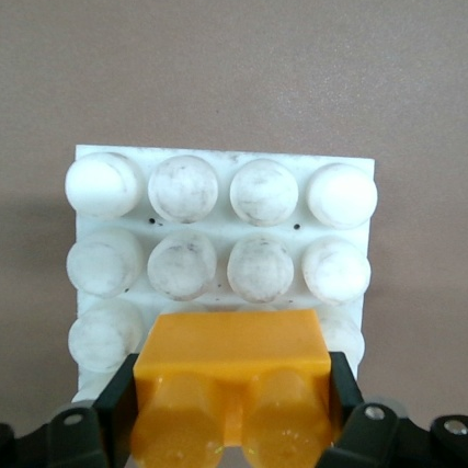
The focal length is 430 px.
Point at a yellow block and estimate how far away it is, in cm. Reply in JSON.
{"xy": [225, 379], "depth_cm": 13.5}
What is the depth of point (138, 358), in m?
0.14
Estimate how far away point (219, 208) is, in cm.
17.9
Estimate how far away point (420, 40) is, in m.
0.18
